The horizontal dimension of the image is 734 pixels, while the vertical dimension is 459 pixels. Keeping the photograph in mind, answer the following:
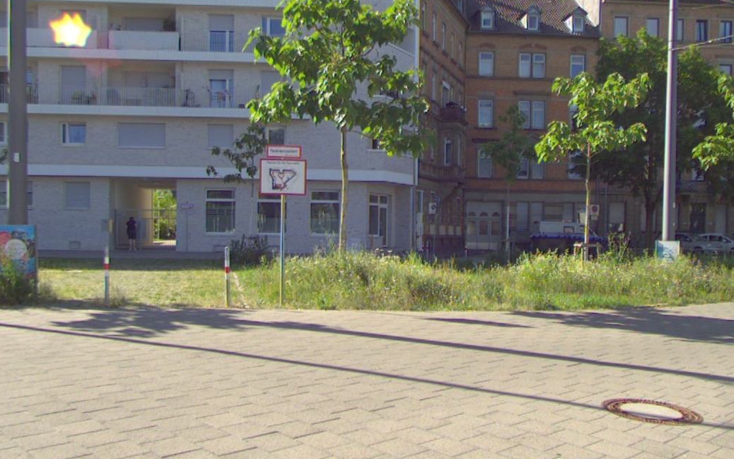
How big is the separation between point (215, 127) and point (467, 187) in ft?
74.1

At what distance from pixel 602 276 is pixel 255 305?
26.6 ft

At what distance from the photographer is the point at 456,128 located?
1821 inches

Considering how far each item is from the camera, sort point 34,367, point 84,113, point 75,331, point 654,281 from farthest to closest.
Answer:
point 84,113 → point 654,281 → point 75,331 → point 34,367

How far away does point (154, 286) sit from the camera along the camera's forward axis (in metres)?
14.3

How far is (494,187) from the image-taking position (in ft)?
175

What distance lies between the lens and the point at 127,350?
7433 mm

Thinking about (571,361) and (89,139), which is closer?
(571,361)

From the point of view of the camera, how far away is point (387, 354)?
7675mm

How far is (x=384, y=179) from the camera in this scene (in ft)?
127

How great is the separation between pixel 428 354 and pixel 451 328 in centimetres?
205

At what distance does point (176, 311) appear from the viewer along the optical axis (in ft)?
34.4

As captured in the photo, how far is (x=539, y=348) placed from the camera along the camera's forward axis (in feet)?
27.4

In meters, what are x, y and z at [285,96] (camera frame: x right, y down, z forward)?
(-1.52, -2.39, 13.25)

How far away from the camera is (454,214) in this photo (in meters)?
50.4

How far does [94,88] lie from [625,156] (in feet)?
88.4

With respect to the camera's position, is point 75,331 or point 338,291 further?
point 338,291

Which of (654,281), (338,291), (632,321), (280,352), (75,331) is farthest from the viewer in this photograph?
(654,281)

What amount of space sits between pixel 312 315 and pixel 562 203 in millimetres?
46577

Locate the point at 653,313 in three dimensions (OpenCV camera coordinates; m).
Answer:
(4.82, 1.36, 12.14)

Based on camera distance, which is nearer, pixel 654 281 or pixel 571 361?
pixel 571 361

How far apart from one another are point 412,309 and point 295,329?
2.90 meters

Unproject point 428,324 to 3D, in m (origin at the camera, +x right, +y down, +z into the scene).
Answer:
(0.85, 1.27, 9.92)
